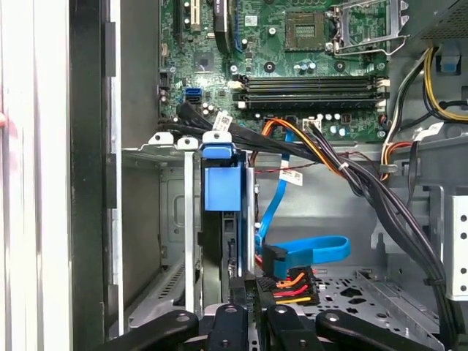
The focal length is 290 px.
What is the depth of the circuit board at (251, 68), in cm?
31.4
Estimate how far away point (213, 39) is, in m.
0.32
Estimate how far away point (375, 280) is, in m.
0.32
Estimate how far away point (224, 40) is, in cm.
26.5
